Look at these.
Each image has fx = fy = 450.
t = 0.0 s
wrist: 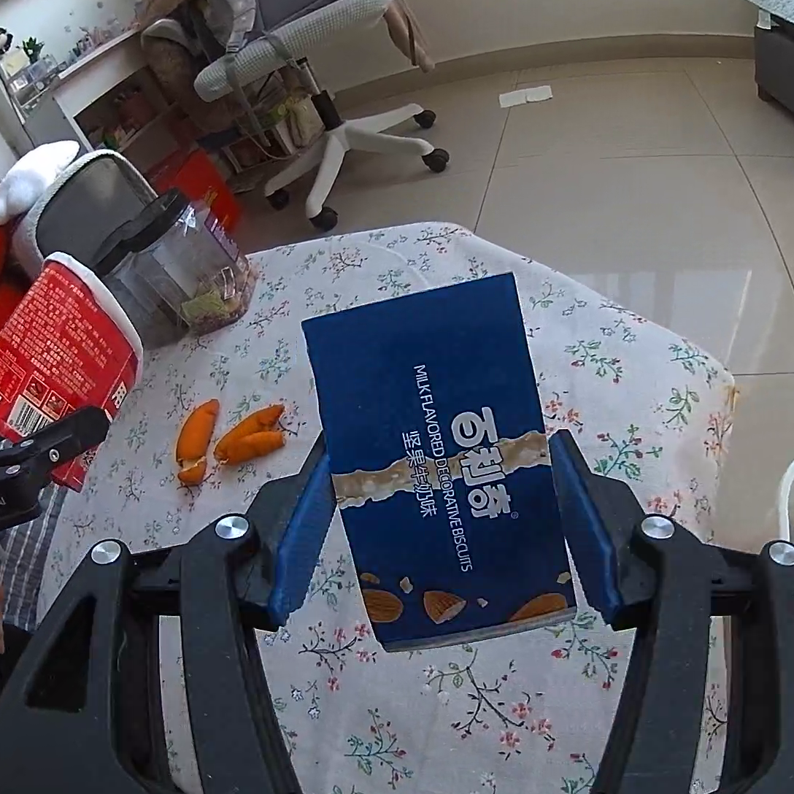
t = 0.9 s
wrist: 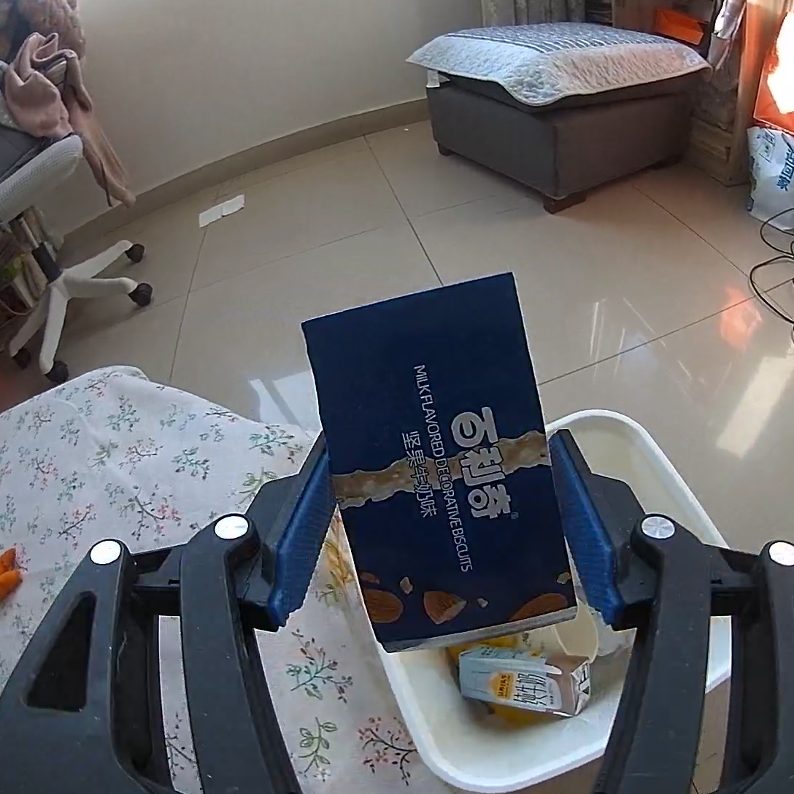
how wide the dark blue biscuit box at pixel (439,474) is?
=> approximately 5.1 cm
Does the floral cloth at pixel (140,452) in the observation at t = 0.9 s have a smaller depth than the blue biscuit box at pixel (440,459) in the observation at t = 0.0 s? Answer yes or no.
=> no
